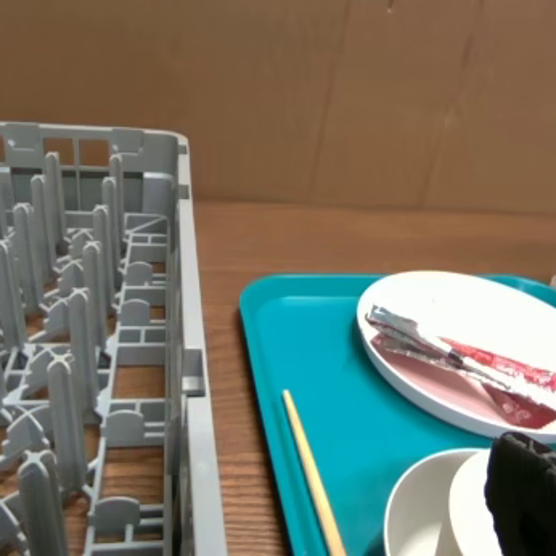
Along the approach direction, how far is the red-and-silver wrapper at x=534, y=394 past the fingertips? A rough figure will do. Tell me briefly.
18cm along the approach axis.
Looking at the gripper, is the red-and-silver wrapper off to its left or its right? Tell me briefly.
Should be right.
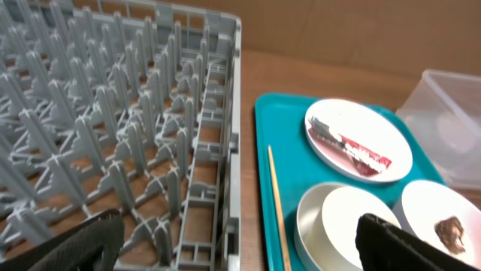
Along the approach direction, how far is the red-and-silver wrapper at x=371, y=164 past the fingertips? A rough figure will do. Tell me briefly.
23cm along the approach axis.
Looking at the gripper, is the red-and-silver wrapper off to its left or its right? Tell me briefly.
Should be right.
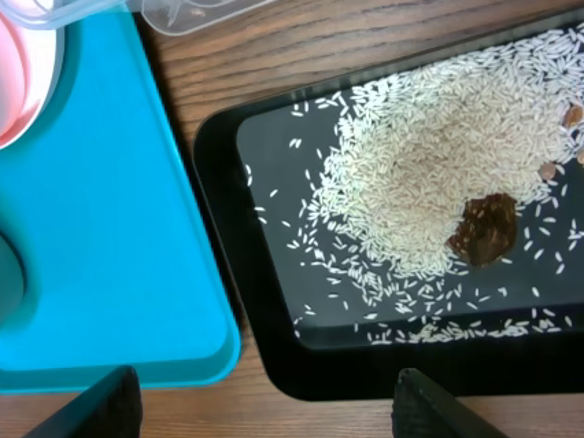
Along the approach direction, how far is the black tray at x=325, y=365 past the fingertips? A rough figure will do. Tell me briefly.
17cm along the approach axis.
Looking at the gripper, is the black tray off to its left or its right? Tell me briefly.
Should be right.
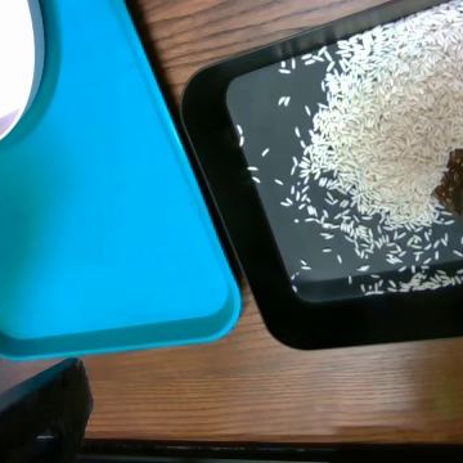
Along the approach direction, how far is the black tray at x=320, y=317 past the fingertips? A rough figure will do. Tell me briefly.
18cm along the approach axis.
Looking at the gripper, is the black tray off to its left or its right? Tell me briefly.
Should be right.
